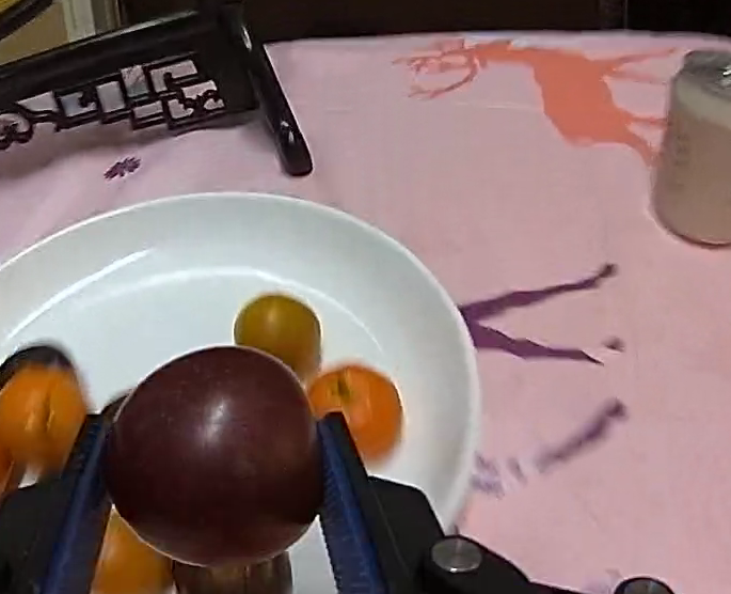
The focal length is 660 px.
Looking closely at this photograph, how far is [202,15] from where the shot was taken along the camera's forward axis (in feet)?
1.28

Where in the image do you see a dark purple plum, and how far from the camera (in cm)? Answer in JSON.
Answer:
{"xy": [215, 468], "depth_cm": 10.2}

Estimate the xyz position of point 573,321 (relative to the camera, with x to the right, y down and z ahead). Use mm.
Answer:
(98, 12, 296)

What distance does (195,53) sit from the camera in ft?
1.34

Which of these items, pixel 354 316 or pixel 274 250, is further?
pixel 274 250

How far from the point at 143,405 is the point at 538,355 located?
211mm

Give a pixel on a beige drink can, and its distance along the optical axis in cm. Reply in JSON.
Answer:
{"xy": [717, 152], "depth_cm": 28.8}

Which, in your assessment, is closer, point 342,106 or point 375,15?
point 342,106

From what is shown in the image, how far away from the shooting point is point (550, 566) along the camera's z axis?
0.22m

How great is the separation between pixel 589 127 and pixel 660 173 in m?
0.09

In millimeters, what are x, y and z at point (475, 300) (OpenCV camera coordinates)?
(53, 2, 311)

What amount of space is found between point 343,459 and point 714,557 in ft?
0.61

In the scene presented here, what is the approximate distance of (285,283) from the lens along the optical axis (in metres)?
0.32

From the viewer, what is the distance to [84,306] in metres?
0.31

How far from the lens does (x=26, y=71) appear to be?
373mm

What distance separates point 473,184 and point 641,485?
202 millimetres

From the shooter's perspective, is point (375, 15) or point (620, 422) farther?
point (375, 15)

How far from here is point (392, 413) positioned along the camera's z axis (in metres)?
0.24

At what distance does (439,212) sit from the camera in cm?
36.2
